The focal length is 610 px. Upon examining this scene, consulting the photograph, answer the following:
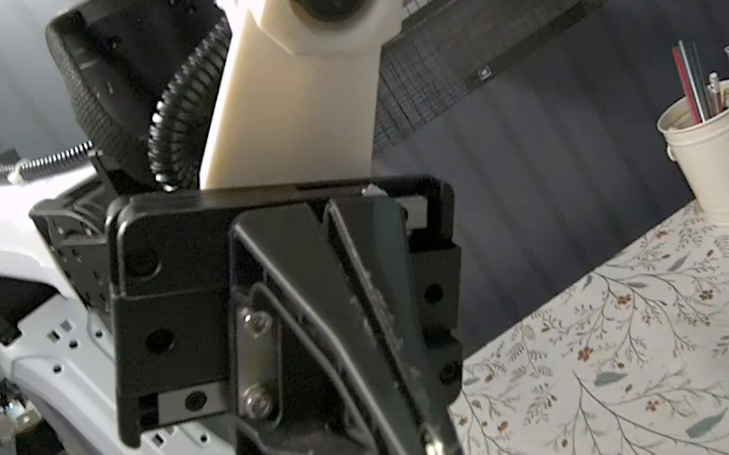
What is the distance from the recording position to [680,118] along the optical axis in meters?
0.624

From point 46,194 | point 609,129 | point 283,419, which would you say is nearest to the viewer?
point 283,419

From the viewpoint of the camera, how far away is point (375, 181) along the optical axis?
0.198 metres

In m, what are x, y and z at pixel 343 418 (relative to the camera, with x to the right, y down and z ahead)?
(-0.004, 0.043, 0.155)

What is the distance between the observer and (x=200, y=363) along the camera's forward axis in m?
0.172

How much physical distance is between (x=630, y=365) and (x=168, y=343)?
1.595 feet

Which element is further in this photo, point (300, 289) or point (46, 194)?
point (46, 194)

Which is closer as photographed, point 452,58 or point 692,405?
point 692,405

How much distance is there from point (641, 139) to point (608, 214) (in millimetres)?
99

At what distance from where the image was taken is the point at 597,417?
52.1cm

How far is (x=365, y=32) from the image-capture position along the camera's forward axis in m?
0.145

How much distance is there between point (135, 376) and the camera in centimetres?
16.8

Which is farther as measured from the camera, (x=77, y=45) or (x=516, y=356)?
(x=516, y=356)

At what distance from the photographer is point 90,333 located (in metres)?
0.491

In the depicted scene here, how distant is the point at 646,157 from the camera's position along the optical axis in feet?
2.421

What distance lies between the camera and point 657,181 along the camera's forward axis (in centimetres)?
74.4

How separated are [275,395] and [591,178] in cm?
66.8

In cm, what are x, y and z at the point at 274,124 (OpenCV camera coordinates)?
(-2.4, -2.7, 16.9)

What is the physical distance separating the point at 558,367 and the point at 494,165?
0.246 metres

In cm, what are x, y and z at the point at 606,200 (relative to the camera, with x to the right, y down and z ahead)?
(31.2, -3.3, 75.1)

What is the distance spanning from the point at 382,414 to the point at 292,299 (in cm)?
3.6

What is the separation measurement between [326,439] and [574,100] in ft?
2.182

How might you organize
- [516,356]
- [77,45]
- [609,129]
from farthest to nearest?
[609,129], [516,356], [77,45]
